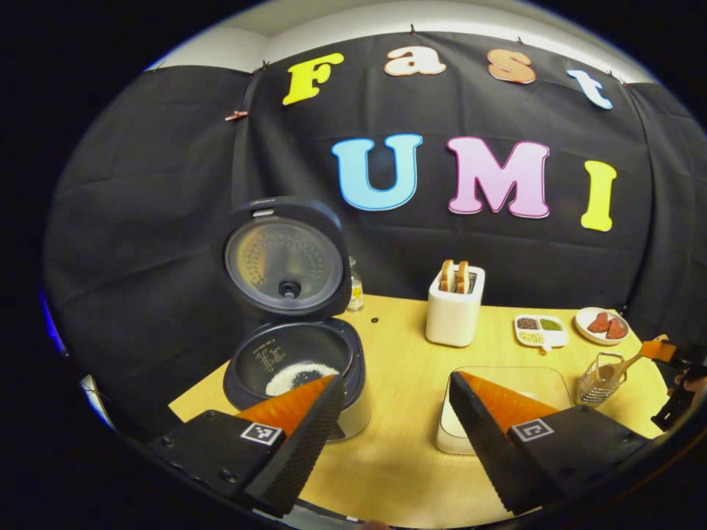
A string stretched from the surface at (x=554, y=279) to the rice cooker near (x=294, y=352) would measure 79.7 cm.
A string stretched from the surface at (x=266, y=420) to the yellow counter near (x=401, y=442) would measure 33.6 cm.
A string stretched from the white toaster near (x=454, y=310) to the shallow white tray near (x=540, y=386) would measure 26.7 cm.
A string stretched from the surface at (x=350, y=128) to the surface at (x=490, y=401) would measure 89.4 cm.
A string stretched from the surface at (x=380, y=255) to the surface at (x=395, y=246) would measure 6.5 cm.
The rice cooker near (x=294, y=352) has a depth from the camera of 43.8 cm.
